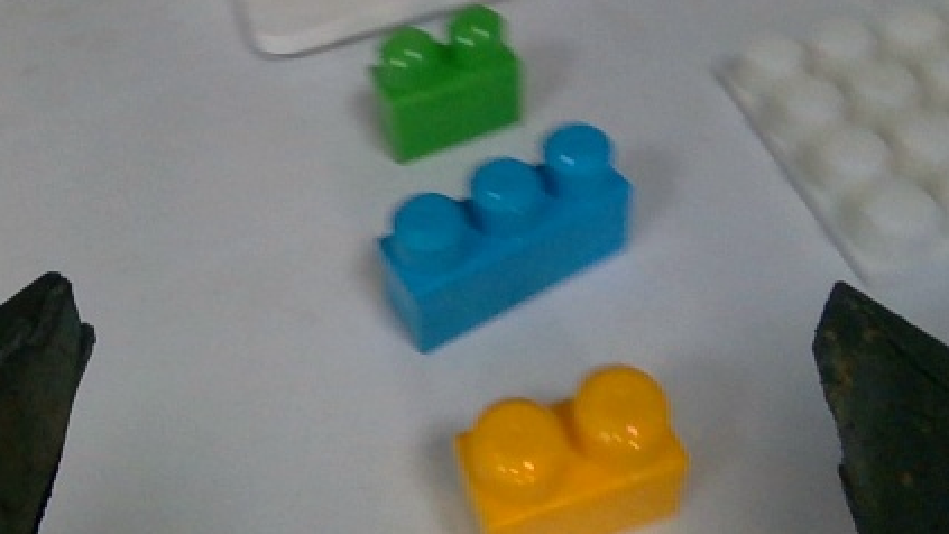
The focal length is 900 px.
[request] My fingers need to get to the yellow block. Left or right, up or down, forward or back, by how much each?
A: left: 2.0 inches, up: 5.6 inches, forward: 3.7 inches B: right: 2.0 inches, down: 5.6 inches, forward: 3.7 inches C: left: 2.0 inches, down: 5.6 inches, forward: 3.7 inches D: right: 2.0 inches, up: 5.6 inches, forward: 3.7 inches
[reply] B
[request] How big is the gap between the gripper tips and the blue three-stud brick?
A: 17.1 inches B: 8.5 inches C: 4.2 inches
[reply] B
